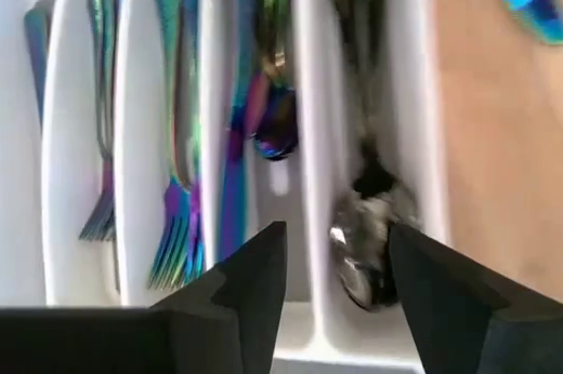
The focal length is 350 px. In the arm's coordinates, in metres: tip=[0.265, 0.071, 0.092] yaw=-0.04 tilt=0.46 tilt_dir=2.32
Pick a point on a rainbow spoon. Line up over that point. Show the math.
Rainbow spoon: at (272, 121)
Spot straight below the gripper: (376, 210)
Gap right in the image ≈ -0.061 m
Gap up in the image ≈ 0.047 m
Image right, in the arm's axes = (cos(yaw), sin(yaw)) = (cos(-0.04), sin(-0.04)) = (0.999, -0.040)
Image up, in the arm's axes = (-sin(yaw), cos(yaw)) = (0.040, 0.999)
Move = gap right × image right + gap up × image up = -0.061 × (0.999, -0.040) + 0.047 × (0.040, 0.999) = (-0.059, 0.049) m
Goal = tip + move = (0.265, 0.071) + (-0.059, 0.049) = (0.206, 0.120) m
Length of the move = √((-0.059)² + 0.049²) = 0.077 m
Lined up before moving (within 0.02 m)? 0.077 ≥ 0.02, so no
